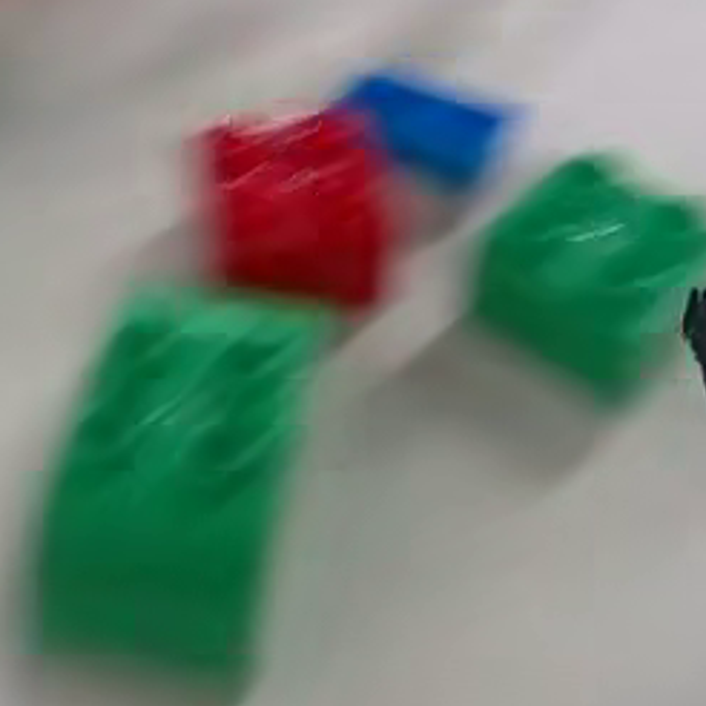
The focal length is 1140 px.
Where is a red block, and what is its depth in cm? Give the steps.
Position in the image: (299, 228)
Opposite edges: (207, 215), (385, 207)
Apparent span = √((385 − 207)² + (215 − 207)²) = 178 px
Real span ≈ 3.0 cm
Depth = focal length × real span ÷ apparent span = 1140 × 3.0 ÷ 178 = 19.2 cm
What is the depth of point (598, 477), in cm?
17.4
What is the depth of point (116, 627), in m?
0.15
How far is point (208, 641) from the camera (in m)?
0.15
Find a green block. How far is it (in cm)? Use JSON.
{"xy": [165, 497], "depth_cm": 14.6}
